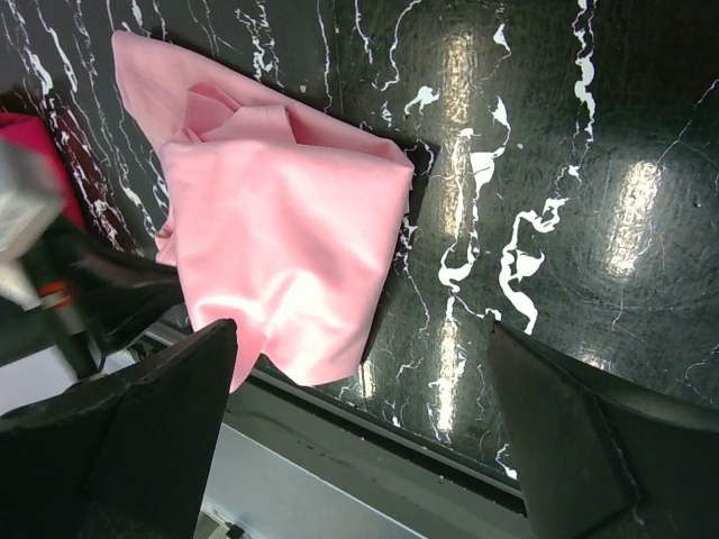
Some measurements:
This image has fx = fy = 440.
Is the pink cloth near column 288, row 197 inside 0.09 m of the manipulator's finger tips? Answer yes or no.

No.

